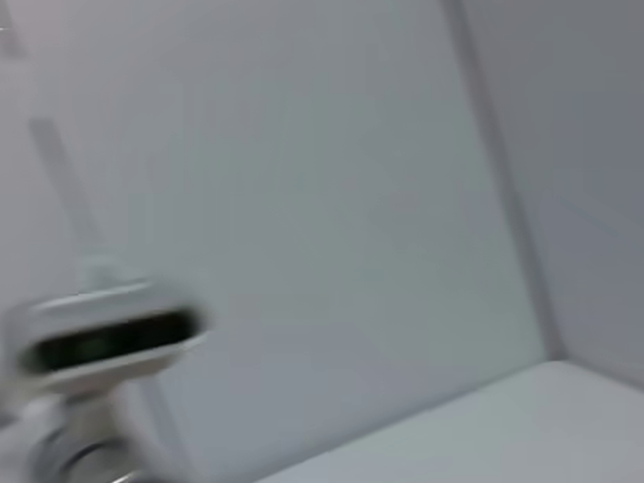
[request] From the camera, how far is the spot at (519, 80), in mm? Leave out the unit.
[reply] 875
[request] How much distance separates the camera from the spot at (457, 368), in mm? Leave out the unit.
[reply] 982
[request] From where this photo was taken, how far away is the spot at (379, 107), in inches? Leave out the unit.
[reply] 36.4
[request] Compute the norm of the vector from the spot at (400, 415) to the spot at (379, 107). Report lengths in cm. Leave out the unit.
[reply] 31.5
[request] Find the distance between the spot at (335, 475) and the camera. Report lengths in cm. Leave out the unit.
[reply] 88.3
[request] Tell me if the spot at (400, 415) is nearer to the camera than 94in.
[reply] yes
